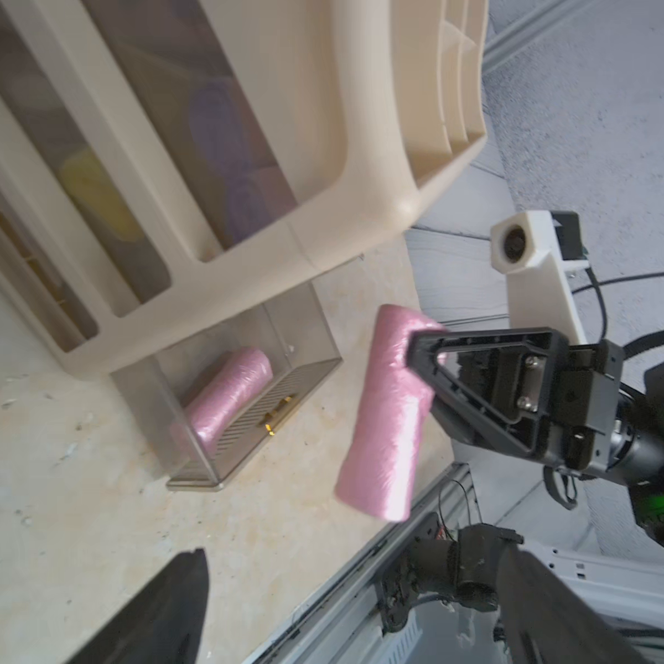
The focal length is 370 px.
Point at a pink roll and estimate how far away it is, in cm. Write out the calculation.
Pixel: (394, 452)
Edge pixels: (360, 405), (423, 420)
Apparent span = sqrt((423 - 360)^2 + (420 - 405)^2) = 65 px
Physical span: about 3.2 cm
Depth = focal length * physical span / apparent span = 370 * 3.2 / 65 = 18.2 cm
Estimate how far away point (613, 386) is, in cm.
18.3
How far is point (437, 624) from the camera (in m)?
0.58
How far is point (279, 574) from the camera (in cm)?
35.6
